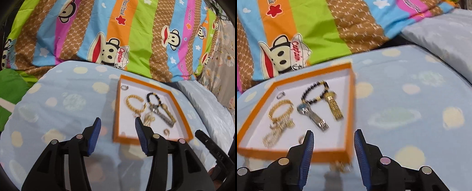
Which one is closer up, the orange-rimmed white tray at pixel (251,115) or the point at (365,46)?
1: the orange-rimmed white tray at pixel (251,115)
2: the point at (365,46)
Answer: 1
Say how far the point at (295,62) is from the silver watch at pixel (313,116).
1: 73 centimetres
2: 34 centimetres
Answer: 2
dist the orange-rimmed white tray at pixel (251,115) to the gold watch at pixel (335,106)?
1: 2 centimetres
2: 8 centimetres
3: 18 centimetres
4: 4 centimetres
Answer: 3
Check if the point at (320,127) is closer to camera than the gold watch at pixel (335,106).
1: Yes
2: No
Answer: 1
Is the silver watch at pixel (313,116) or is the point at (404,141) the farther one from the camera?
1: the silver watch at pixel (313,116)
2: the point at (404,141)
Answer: 1
